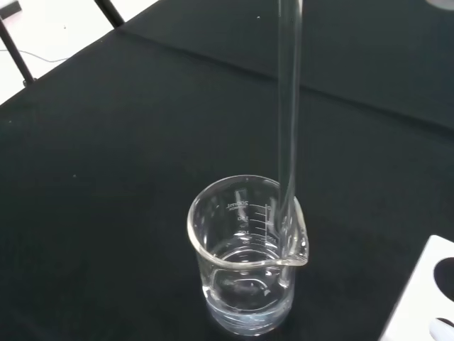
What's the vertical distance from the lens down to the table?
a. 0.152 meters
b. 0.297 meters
b. 0.297 meters
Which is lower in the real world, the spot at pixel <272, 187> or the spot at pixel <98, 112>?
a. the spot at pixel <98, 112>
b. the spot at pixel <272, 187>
a. the spot at pixel <98, 112>
